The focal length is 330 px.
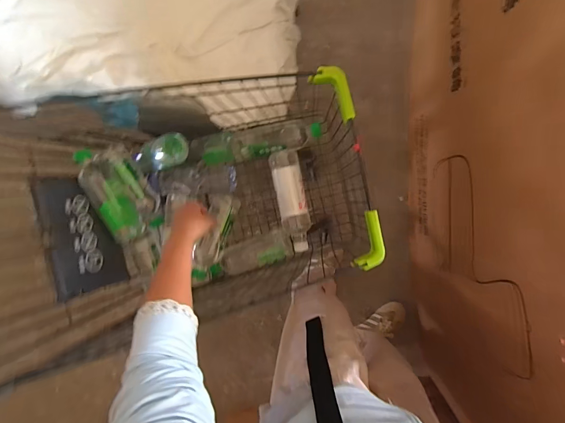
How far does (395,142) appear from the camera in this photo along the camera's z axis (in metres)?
1.174

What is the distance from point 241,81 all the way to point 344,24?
880mm

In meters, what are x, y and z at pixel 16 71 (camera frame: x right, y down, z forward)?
(-0.424, -0.224, 0.528)

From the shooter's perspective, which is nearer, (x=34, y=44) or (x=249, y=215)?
(x=34, y=44)

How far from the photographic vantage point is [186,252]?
48.8 cm

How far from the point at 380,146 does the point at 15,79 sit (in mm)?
1029

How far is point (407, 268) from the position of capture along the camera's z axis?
1182 millimetres

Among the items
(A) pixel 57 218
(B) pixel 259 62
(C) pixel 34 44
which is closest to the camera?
(C) pixel 34 44

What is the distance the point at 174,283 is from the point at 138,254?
1.150 feet

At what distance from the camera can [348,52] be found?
1.198m

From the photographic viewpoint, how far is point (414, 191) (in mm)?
1090

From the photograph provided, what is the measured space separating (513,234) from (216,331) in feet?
3.313

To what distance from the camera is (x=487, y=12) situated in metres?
0.641

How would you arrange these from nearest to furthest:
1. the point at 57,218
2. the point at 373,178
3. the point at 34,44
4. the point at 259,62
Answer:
the point at 34,44 < the point at 57,218 < the point at 259,62 < the point at 373,178

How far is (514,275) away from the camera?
598 mm

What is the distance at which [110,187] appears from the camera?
0.696 meters

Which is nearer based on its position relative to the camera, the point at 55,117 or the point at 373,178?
the point at 55,117

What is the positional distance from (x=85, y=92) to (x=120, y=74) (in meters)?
0.068

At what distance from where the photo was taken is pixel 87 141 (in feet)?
2.234

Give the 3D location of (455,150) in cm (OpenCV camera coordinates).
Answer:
(41.7, -14.7, 80.0)

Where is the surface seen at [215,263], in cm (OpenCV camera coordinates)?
(-15.4, 12.0, 76.0)

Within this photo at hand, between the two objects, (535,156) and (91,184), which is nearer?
(535,156)

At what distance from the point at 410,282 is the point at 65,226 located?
3.442 ft
